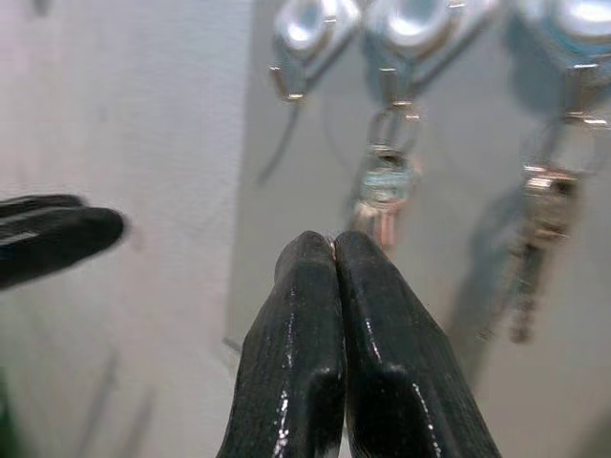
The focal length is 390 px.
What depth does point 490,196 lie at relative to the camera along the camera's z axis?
0.127 m

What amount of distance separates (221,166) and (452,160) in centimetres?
14.5

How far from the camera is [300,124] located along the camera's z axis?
183 mm

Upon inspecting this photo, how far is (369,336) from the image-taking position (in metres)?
0.062

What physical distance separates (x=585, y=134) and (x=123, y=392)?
454 mm

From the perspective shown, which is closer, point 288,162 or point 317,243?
point 317,243

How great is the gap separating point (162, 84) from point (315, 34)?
0.493 ft

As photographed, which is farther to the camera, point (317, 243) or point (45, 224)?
point (45, 224)

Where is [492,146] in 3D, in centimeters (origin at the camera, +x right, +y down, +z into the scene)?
(6.1, -2.6, 12.5)

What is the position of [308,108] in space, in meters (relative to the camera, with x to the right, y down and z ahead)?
(0.002, -0.055, 0.178)

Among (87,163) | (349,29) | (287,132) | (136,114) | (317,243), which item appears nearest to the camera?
(317,243)

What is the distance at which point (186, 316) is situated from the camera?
0.289 meters

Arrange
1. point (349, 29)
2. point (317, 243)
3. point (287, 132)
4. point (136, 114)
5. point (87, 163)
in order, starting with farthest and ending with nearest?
point (87, 163) > point (136, 114) > point (287, 132) > point (349, 29) > point (317, 243)

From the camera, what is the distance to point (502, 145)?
0.123m

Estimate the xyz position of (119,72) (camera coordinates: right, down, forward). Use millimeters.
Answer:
(-154, -130, 322)

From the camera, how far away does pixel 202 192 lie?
255 millimetres

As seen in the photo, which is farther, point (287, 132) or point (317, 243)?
point (287, 132)

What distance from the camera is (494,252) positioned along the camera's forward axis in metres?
0.127

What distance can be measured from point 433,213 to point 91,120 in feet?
1.190

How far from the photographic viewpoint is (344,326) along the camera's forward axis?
0.068m

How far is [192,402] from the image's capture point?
0.300 metres

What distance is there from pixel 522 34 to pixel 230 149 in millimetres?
156

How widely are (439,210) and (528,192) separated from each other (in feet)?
0.098
